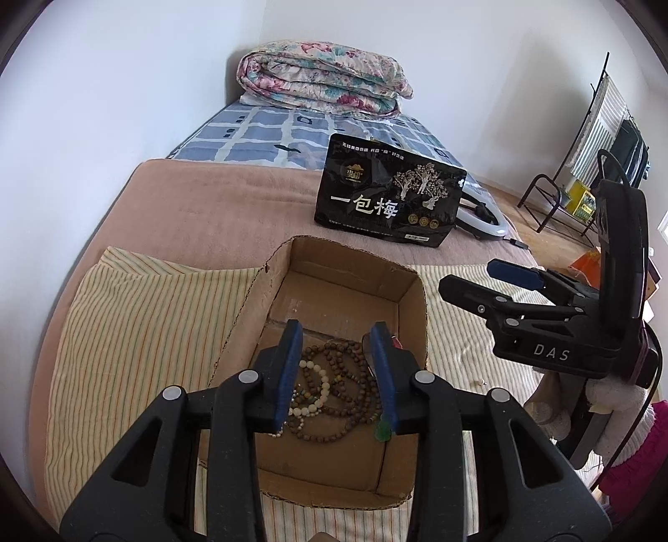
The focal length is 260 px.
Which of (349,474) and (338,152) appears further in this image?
(338,152)

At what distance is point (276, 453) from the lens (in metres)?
0.182

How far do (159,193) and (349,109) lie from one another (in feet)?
2.899

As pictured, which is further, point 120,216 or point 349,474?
point 120,216

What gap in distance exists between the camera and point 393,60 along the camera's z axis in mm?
824

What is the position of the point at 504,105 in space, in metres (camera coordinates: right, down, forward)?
(1.218, -1.130, 1.281)

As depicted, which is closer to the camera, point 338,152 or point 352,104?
point 338,152

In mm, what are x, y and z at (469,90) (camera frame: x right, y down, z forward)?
(894, -1141, 1247)

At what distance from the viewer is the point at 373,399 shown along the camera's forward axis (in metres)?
0.237

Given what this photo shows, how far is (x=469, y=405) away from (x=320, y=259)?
10.52 inches

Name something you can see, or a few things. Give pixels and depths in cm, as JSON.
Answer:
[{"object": "cardboard box", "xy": [411, 299], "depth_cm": 30.0}, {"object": "black snack bag", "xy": [388, 191], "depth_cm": 39.4}]

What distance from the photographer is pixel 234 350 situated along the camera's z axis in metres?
0.203

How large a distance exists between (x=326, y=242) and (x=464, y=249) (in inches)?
12.58

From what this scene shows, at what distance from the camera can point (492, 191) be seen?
5.634 ft

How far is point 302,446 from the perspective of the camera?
7.58 inches

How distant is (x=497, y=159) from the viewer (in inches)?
64.18

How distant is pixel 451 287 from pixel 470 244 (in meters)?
0.400

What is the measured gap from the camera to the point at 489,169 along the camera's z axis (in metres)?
1.700
